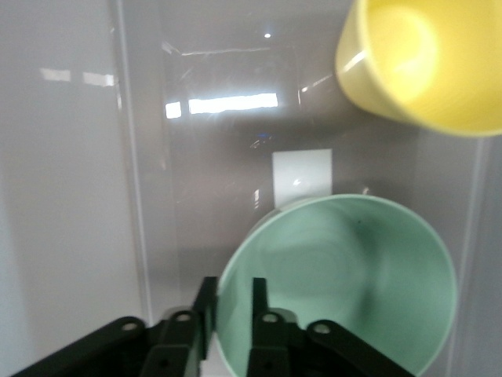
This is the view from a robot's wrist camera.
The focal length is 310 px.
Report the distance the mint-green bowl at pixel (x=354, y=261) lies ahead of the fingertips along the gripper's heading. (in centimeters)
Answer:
2.6 centimeters
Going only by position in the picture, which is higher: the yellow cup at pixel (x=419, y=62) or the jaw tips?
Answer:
The yellow cup at pixel (x=419, y=62)
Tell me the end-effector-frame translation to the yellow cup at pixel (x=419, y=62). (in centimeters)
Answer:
Right: 10.2 centimeters / up: 13.3 centimeters / forward: 1.4 centimeters
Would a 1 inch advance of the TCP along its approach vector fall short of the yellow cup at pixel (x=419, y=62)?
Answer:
No
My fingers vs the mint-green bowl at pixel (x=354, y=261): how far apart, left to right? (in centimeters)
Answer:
Right: 7.3 centimeters
